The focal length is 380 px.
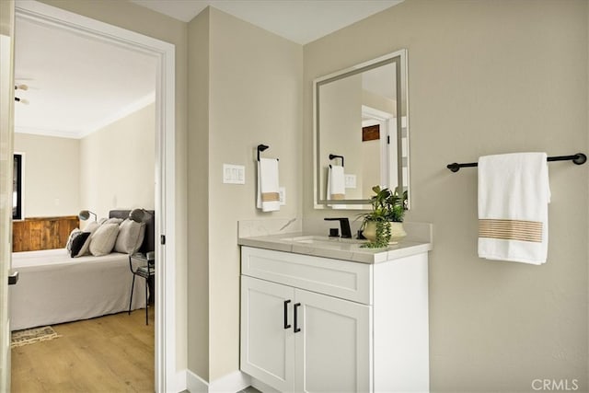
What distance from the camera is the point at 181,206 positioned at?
2.27 m

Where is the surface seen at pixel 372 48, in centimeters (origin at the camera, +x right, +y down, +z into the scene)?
(46, -88, 226)

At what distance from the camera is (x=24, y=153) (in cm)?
635

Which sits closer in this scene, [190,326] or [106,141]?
[190,326]

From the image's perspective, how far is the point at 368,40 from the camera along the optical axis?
2.28 meters

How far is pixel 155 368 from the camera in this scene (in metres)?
2.24

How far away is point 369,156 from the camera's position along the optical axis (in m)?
2.25

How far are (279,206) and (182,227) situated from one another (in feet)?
1.96

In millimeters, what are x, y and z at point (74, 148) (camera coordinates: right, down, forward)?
(-3961, -860, 6883)

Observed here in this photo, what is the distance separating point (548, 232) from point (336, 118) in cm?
134

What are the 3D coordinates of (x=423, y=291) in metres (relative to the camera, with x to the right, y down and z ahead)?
(0.66, 0.48, 1.95)

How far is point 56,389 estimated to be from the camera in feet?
7.53

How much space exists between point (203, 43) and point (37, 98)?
11.5ft

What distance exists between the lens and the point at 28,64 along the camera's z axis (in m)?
3.35

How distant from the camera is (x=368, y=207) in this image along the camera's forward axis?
7.49 feet

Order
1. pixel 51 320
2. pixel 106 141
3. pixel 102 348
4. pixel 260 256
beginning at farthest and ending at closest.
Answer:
pixel 106 141 > pixel 51 320 > pixel 102 348 > pixel 260 256

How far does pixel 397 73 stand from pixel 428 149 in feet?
1.55

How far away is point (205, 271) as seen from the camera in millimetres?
2129

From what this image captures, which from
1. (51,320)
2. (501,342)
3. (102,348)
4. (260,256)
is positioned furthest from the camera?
(51,320)

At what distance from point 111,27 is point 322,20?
46.6 inches

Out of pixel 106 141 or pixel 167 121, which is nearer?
pixel 167 121

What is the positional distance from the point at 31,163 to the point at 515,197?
7.26 meters

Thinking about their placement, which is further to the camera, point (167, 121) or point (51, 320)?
point (51, 320)
